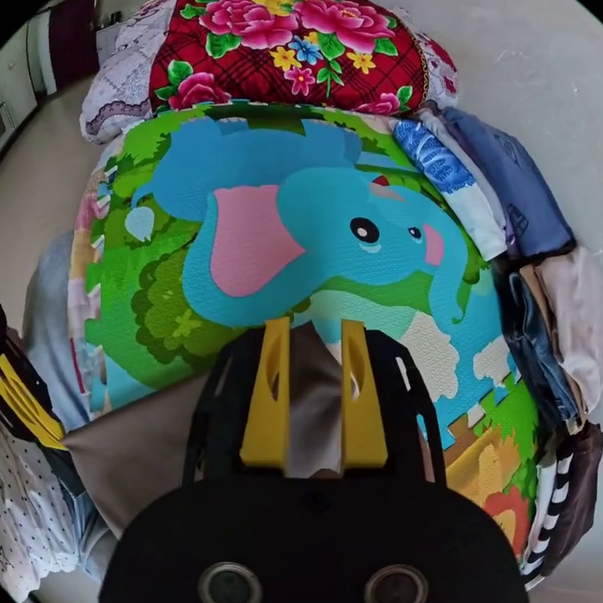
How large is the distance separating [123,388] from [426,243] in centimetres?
54.5

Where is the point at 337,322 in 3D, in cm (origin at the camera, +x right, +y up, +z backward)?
(4.8, -2.7, -30.5)

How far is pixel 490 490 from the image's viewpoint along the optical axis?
239 millimetres

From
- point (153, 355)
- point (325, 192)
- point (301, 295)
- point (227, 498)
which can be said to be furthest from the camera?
point (325, 192)

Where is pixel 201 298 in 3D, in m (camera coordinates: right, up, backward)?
(-0.127, 0.006, -0.281)

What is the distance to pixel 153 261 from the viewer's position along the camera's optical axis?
0.29m

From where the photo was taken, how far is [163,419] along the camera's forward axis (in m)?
0.21

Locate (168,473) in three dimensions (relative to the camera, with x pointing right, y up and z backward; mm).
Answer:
(-152, -187, -188)

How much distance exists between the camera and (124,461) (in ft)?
0.59

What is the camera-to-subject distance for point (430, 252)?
0.40 metres

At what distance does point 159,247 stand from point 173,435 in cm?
24.9

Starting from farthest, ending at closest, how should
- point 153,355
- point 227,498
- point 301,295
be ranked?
point 301,295, point 153,355, point 227,498

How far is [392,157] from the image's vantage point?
20.19 inches

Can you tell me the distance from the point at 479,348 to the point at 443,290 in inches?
5.17

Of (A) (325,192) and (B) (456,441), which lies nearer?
(B) (456,441)

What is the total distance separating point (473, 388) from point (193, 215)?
539mm

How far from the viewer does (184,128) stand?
1.287 ft

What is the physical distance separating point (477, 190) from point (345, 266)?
41.1cm

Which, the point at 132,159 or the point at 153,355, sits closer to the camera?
the point at 153,355

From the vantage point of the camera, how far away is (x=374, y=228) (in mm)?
391

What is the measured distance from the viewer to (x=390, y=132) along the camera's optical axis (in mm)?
572

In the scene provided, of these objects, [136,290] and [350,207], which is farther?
[350,207]

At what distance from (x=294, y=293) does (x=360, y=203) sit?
0.23 meters
